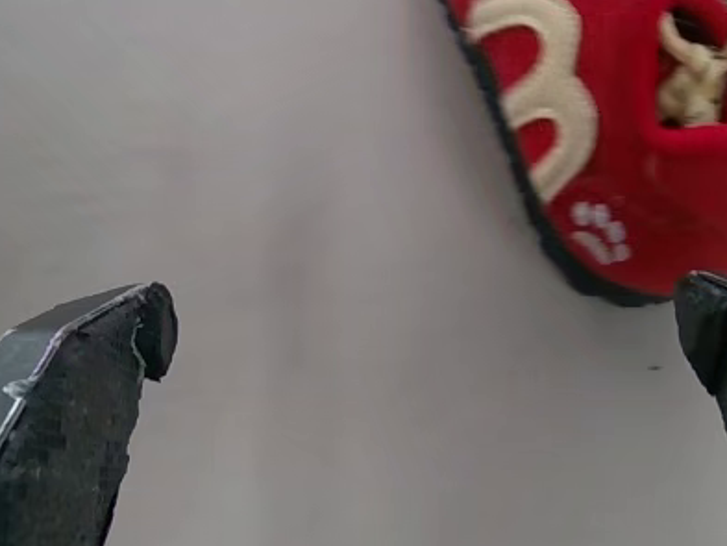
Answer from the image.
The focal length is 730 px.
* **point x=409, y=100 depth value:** 205 mm.
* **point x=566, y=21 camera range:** 173 mm.
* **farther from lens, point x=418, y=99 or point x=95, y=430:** Point x=418, y=99.
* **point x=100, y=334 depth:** 82 mm.
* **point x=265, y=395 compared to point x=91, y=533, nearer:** Point x=91, y=533.
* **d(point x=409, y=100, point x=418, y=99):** 3 mm.
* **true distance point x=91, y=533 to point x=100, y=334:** 21 mm.
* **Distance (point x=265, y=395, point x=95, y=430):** 87 mm.
